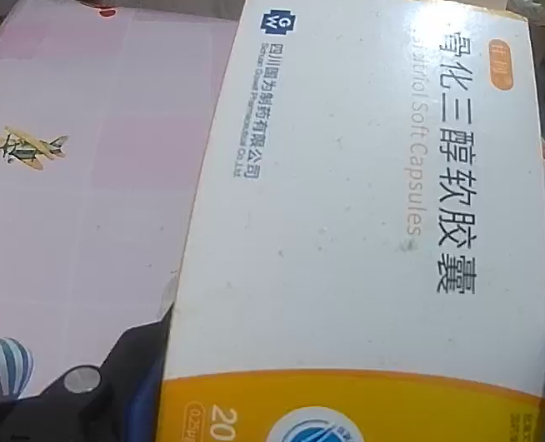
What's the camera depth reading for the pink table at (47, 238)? Approximately 32 cm
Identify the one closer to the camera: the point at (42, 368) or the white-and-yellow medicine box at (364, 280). The white-and-yellow medicine box at (364, 280)
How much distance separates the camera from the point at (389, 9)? Approximately 11 cm
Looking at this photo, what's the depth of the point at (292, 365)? Approximately 9 cm
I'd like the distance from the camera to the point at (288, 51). Approximately 11 cm
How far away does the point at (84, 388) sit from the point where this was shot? Approximately 8 cm
